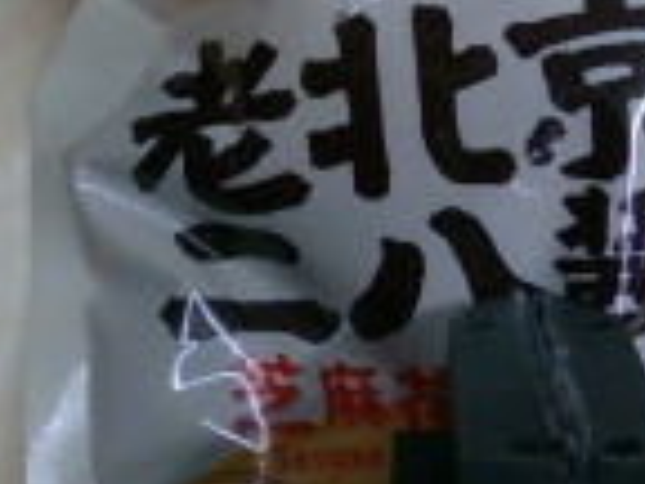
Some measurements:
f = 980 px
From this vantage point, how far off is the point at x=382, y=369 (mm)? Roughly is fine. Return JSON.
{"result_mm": 92}

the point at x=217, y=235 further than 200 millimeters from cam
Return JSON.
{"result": false}

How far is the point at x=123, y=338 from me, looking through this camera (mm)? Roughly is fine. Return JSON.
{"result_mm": 96}

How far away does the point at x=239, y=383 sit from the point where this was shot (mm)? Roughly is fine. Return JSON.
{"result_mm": 92}

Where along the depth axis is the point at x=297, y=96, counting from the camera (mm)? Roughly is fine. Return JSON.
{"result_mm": 95}

